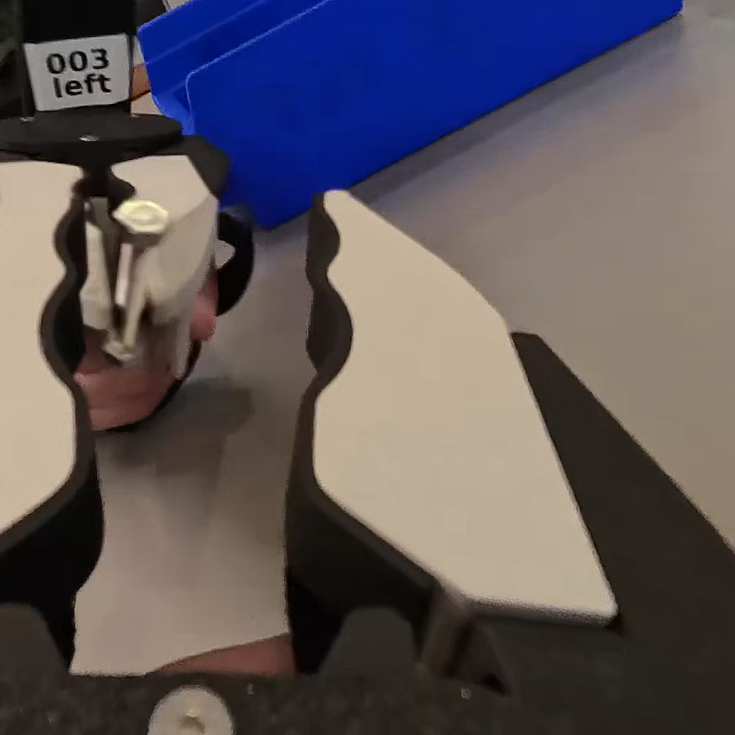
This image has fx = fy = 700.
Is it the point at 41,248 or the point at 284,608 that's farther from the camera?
point at 284,608

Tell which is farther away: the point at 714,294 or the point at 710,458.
point at 714,294

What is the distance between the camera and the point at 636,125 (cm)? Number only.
35.0

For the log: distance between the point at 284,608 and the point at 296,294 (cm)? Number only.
15.6

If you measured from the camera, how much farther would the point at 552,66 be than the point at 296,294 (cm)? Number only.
6.6

